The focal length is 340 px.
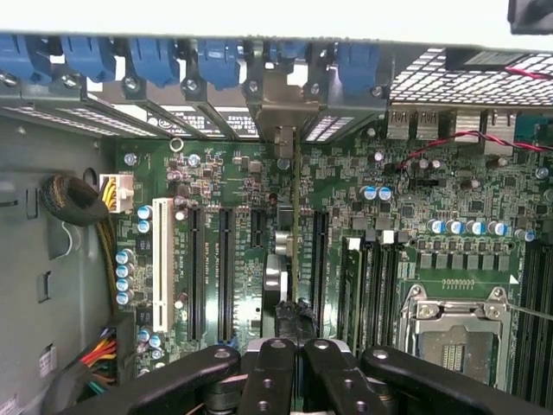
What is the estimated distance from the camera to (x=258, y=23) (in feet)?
0.264

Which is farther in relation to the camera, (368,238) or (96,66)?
(368,238)

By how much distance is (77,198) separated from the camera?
0.197 metres

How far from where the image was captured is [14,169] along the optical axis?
0.553 ft

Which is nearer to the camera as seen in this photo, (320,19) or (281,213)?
(320,19)

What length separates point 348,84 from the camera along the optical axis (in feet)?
0.394

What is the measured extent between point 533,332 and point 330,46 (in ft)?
0.915

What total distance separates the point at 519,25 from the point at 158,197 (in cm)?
23.1

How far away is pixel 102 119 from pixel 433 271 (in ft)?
0.805

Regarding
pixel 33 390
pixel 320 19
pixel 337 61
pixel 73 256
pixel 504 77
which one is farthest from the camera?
pixel 73 256

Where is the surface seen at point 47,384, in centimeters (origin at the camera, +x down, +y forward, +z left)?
(10.1, 19.7, 13.4)

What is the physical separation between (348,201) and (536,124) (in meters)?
0.145

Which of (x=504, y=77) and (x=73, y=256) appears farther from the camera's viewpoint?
(x=73, y=256)

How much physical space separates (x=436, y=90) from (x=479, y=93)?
25mm

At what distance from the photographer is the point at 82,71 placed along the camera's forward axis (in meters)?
0.119

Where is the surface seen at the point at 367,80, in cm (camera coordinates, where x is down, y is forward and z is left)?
(-4.5, 11.7, -3.2)

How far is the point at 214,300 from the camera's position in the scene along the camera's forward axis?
0.859ft

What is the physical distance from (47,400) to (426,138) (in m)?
0.286

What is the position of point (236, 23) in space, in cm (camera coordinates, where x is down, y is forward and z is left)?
(-4.5, 8.1, 0.9)

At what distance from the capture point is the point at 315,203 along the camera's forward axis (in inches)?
10.07

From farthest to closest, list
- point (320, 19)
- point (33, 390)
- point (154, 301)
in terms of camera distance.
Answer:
point (154, 301)
point (33, 390)
point (320, 19)

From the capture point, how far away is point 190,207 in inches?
9.94

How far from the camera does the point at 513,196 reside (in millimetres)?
255
